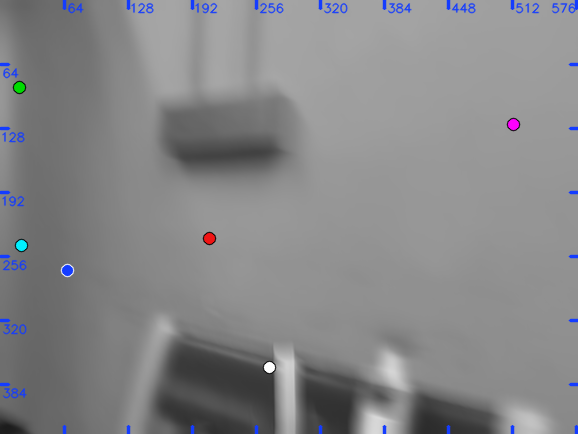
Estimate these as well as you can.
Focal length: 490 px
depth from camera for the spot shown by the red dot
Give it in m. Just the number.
0.904
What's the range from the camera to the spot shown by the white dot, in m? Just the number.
0.355
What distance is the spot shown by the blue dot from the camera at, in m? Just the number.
1.164
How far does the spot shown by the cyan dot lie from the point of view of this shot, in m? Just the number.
1.290
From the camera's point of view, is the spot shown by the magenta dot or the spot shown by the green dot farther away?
spot shown by the green dot
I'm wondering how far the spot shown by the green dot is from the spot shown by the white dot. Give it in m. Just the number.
1.287
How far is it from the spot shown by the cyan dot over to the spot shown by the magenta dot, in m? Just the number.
1.220
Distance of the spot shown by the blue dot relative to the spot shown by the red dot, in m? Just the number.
0.482
